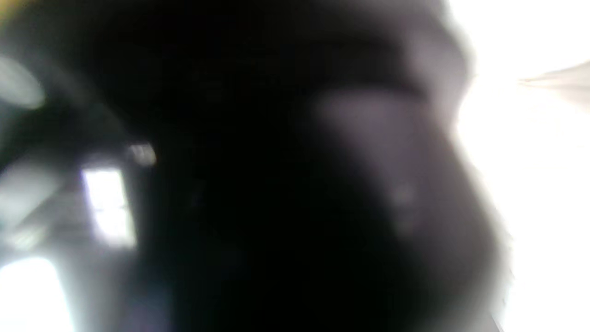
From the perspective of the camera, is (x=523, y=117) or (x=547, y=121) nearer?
(x=547, y=121)

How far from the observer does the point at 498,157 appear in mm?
244

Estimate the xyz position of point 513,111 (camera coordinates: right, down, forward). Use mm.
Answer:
(176, -47, 197)

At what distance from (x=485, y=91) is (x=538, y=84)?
68 mm

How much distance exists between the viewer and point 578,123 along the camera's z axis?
0.14m

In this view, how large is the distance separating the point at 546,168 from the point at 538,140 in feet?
0.07

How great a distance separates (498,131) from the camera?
228 mm

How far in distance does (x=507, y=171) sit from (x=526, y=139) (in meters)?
0.05

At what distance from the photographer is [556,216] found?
0.19 m

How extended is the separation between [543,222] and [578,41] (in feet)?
0.48

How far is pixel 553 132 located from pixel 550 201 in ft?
0.20

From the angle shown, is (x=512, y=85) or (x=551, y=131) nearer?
(x=551, y=131)

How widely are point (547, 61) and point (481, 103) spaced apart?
95 mm

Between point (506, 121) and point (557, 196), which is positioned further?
point (506, 121)

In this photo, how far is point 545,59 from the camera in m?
0.15

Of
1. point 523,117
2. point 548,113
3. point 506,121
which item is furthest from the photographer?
point 506,121

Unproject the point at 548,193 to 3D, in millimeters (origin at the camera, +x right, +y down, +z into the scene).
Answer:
(195, 18, 188)

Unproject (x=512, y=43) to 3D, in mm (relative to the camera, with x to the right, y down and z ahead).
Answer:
(155, -89, 174)

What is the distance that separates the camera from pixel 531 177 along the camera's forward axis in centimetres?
20.2

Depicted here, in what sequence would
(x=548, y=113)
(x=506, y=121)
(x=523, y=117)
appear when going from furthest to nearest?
(x=506, y=121) > (x=523, y=117) > (x=548, y=113)

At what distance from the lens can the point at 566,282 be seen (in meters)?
0.20

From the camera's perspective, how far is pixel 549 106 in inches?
6.28

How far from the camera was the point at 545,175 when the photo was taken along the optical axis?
0.607 ft
